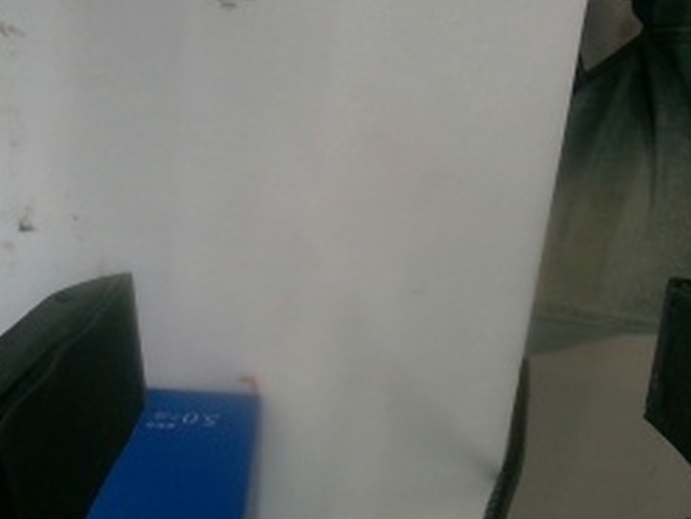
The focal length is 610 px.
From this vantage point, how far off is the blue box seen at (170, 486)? It's roughly 25.0 cm from the lens.
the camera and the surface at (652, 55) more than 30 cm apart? yes
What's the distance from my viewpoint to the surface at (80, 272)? Approximately 30.3 cm.
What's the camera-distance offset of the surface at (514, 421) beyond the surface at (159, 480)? It's 9.4 cm farther away.
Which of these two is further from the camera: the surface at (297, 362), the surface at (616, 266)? The surface at (616, 266) is deeper.
